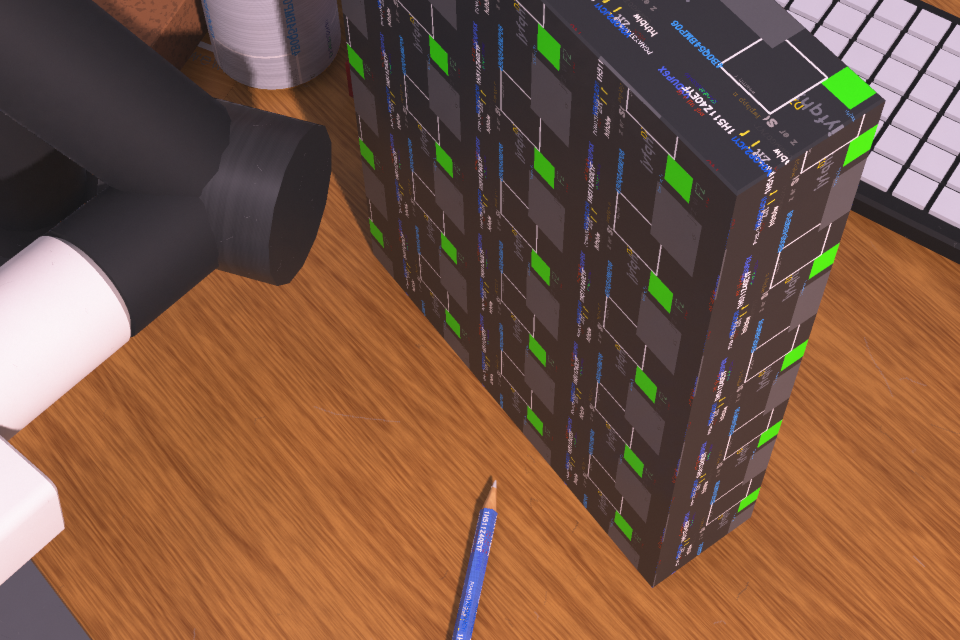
The box @ <616, 229> is how far from the camera? I need it in cm. Digits only.
Answer: 50.4
Report the depth value at the spot at <67, 44>. I need it in cm. Digits only.
Answer: 55.4
If you measured from the camera, would the spot at <496, 377> or the spot at <638, 455> be closer?
Answer: spot at <638, 455>
Tell me: the spot at <23, 366> or the spot at <911, 292>, which is nearer the camera?
Answer: spot at <23, 366>
distance from camera to the spot at <108, 550>? I need it in cm. Digits only.
Answer: 68.0
Could you work out the distance between the spot at <911, 292> and the box @ <616, 229>? I need it in cm. Digits only.
Answer: 28.6
